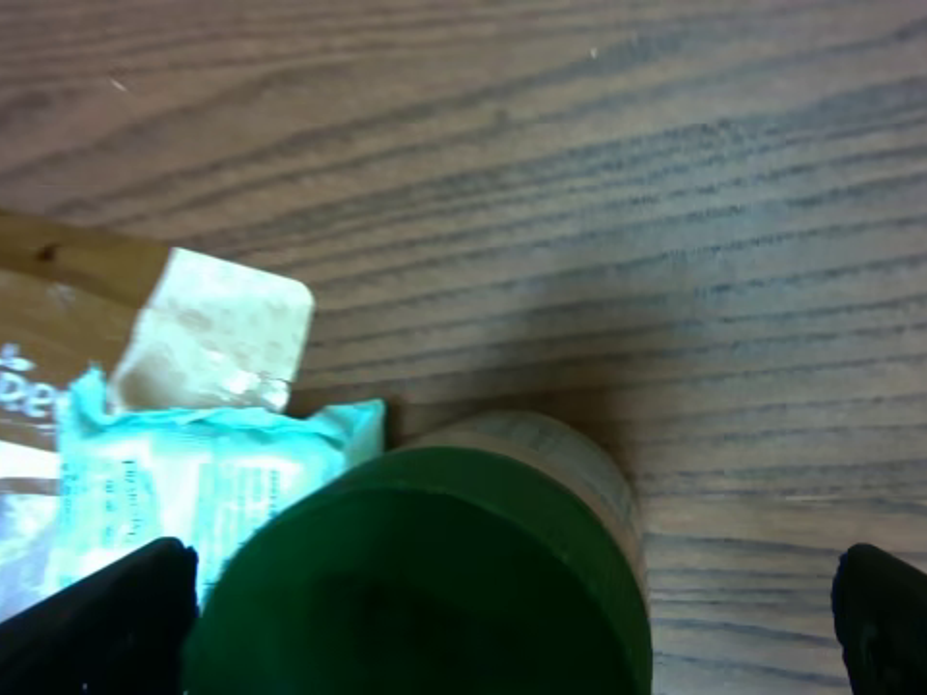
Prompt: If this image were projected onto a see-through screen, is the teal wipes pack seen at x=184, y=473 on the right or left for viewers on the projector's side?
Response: left

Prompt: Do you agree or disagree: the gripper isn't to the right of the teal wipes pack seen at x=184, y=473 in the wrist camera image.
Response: disagree

